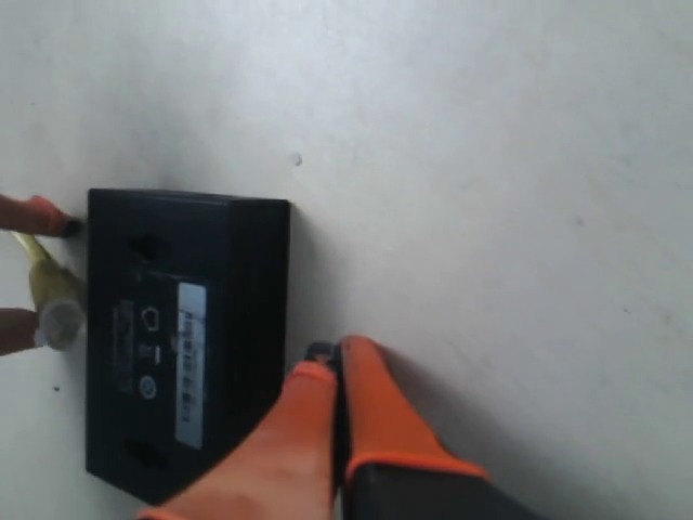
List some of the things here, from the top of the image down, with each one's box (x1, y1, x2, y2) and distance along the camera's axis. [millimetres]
black plastic box: [87, 190, 290, 503], 129 mm
yellow cable connector: [12, 232, 86, 350], 175 mm

